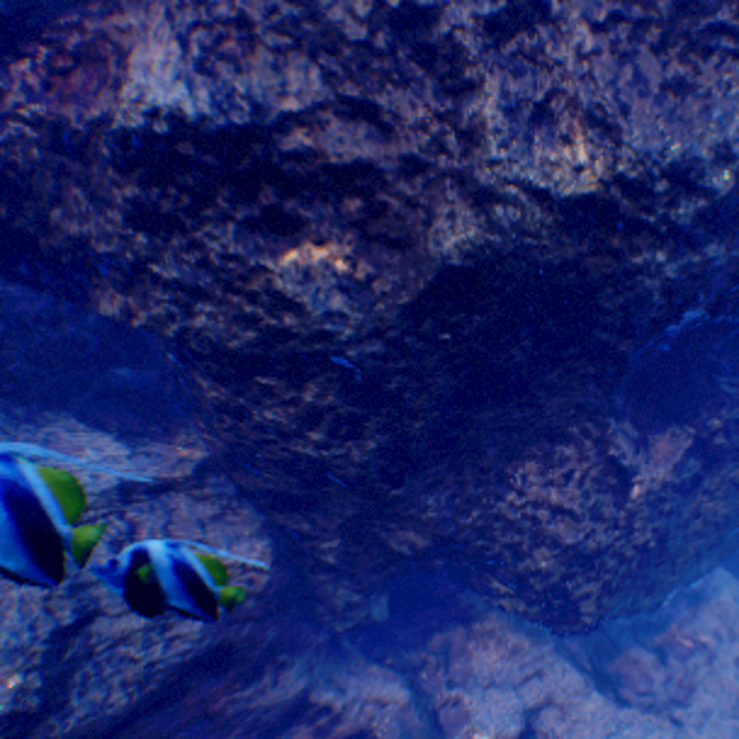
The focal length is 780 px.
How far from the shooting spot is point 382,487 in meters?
4.42

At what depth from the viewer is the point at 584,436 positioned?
15.5ft

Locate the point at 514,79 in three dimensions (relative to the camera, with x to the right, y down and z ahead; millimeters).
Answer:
(638, -1238, 3372)

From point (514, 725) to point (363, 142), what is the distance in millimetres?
4602

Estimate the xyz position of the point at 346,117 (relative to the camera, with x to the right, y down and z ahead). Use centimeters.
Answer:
(-7, -105, 346)

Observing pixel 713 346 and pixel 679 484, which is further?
pixel 679 484

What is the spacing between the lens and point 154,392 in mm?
5224

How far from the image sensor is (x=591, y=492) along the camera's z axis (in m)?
4.86

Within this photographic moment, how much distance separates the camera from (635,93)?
335 centimetres

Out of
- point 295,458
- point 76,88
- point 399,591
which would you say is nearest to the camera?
point 76,88

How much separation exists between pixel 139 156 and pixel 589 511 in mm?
3243

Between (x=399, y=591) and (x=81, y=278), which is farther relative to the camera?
(x=399, y=591)

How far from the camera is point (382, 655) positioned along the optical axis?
244 inches

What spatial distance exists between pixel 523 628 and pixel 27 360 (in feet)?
13.4

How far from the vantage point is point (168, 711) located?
4518 millimetres

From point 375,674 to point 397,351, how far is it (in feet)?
9.97

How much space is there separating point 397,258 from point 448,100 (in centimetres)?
71

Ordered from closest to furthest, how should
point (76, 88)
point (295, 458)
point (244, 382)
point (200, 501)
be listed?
1. point (76, 88)
2. point (244, 382)
3. point (295, 458)
4. point (200, 501)

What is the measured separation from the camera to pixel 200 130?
332 centimetres

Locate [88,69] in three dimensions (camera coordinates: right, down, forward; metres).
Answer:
(-1.11, -1.23, 3.66)

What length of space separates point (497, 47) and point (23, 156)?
204 cm

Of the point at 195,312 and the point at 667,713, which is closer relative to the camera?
the point at 195,312

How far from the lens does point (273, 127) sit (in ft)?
11.1
